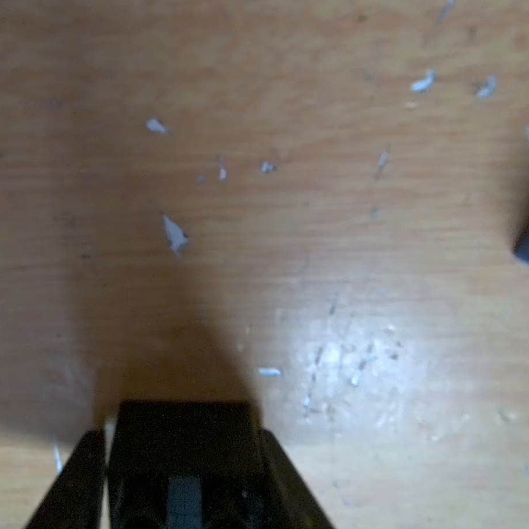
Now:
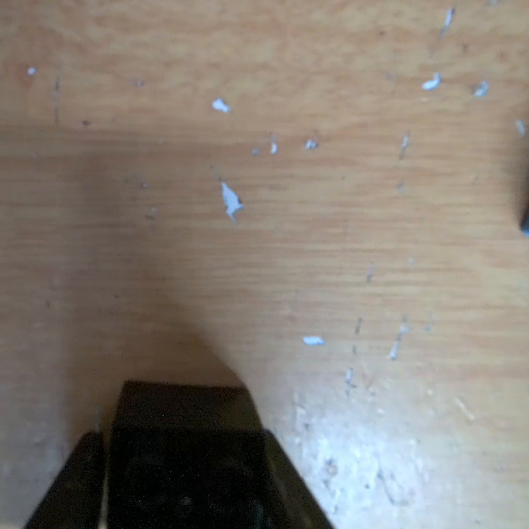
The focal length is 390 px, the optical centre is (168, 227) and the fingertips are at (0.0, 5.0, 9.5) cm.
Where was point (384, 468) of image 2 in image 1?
[340, 478]
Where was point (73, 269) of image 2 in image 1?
[10, 311]
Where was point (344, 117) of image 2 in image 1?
[309, 132]
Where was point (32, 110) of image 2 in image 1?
out of view
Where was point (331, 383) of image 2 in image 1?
[287, 408]
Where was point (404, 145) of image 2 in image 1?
[382, 163]
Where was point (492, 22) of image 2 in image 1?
out of view
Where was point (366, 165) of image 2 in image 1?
[334, 188]
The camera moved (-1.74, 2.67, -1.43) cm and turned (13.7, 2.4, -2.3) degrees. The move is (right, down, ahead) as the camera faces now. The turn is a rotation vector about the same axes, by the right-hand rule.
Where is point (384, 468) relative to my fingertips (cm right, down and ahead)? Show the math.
Same point in image 1: (340, 478)
Lens distortion: small
With the camera's turn undone = (340, 478) rotated by (-13.7, -2.4, 2.3) degrees = (342, 639)
Disparity in y = 639 - 468 = 171 px
Pixels from centre = 639 - 227 = 412 px
Depth = (focal length × move down - pixels from centre × move ahead) / disparity = (390 × 2.67 - 412 × (-1.43)) / 171 = (1041.3 - (-589.16)) / 171 = 1630.46 / 171 = 9.5 cm
Right of the camera ≈ 5.3 cm
Down from the camera ≈ 5.5 cm
Offset = (right, down, depth) - fingertips = (5.3, 5.5, 9.5) - (0.0, 5.0, 9.5) = (5.3, 0.5, 0.0) cm
Between the fingers? no
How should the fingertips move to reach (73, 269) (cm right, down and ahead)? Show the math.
Same point in image 1: (10, 311)
Lens distortion: small
With the camera's turn undone = (10, 311) rotated by (-13.7, -2.4, 2.3) degrees = (-30, 411)
Disparity in y = 411 - 269 = 142 px
Pixels from centre = 411 - 227 = 184 px
Depth = (focal length × move down - pixels from centre × move ahead) / disparity = (390 × 2.67 - 184 × (-1.43)) / 142 = (1041.3 - (-263.12)) / 142 = 1304.42 / 142 = 9.2 cm
Right of the camera = (x - centre x) × depth / focal length = (73 - 168) × 9.2 / 390 = -2.2 cm
Down from the camera = (y - centre y) × depth / focal length = (269 - 227) × 9.2 / 390 = 1.0 cm
Offset = (right, down, depth) - fingertips = (-2.2, 1.0, 9.2) - (0.0, 5.0, 9.5) = (-2.2, -4.0, -0.3) cm
Between the fingers? no
